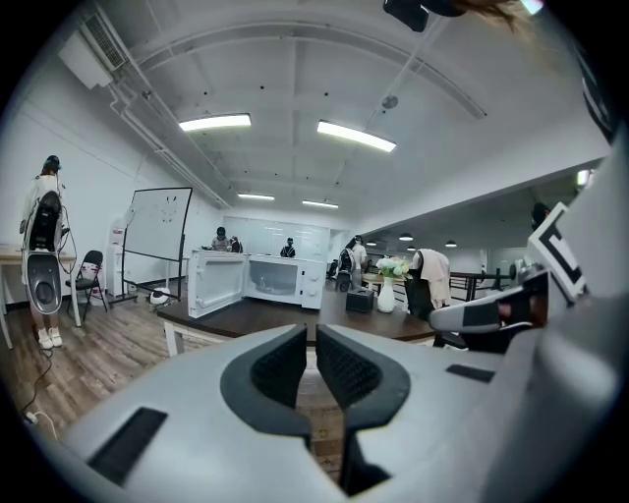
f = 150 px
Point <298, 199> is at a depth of 5.571 meters.
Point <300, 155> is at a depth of 3.783 meters.
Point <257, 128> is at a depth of 2.737 meters.
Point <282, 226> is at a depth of 5.366 meters.
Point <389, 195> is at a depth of 3.979 meters.
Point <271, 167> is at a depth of 4.418 meters.
